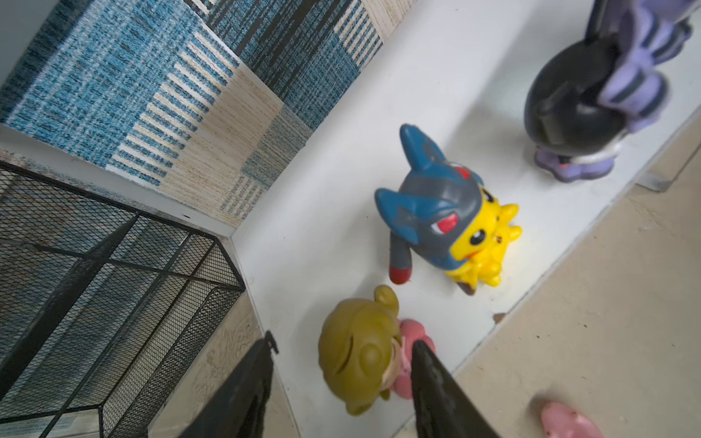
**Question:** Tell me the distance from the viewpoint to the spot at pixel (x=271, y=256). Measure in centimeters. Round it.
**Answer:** That's 21 cm.

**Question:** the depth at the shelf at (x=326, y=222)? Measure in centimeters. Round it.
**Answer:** The shelf at (x=326, y=222) sits about 19 cm away.

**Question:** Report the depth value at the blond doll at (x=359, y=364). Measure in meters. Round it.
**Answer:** Around 0.09 m.

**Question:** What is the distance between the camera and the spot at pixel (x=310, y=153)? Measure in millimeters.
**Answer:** It's about 230 mm away.

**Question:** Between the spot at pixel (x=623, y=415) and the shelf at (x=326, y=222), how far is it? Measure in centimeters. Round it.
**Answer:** My estimate is 25 cm.

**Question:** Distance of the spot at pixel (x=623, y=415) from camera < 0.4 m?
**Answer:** Yes.

